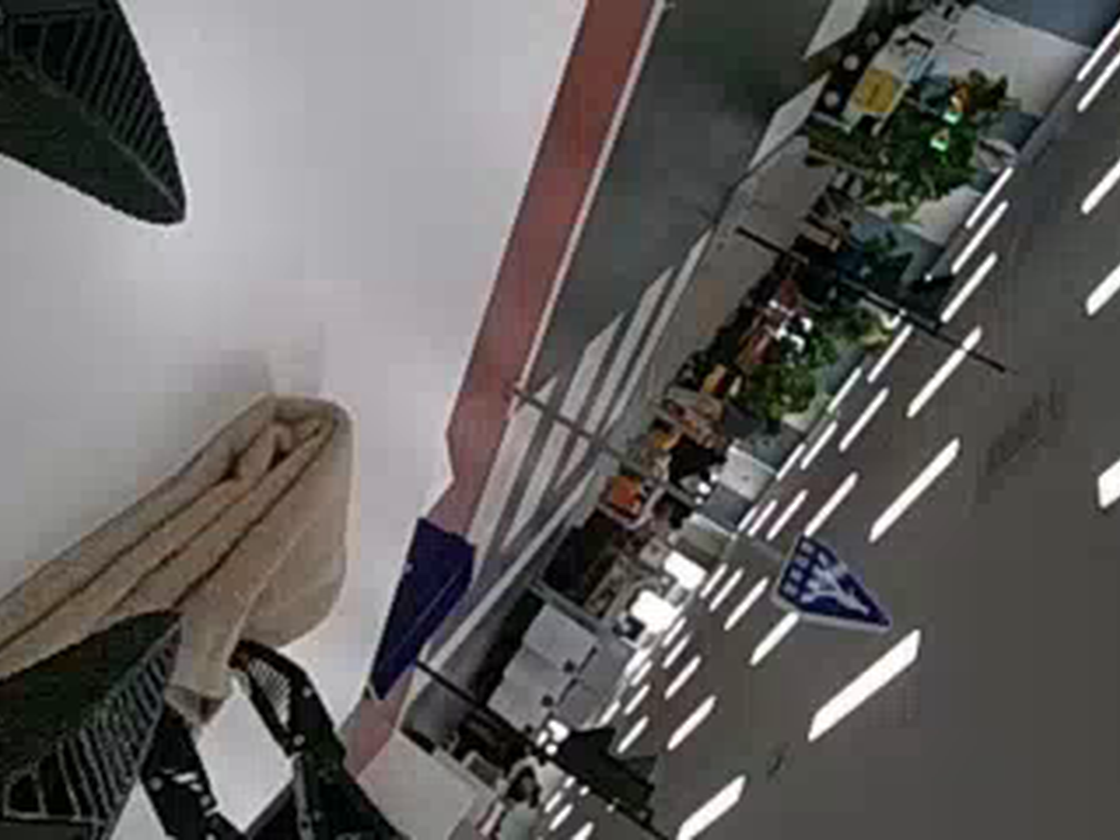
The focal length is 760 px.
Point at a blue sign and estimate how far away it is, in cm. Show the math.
Position in the image: (817, 586)
Endpoints: (784, 567), (891, 620)
Size in the image = sqrt((891 - 784)^2 + (620 - 567)^2) = 119 px
Physical size ≈ 50.5 cm
Distance = focal length * physical size / size in the image = 760 * 50.5 / 119 = 322.5 cm
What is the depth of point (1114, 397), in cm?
426.4
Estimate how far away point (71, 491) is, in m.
0.315
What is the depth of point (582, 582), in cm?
892.6
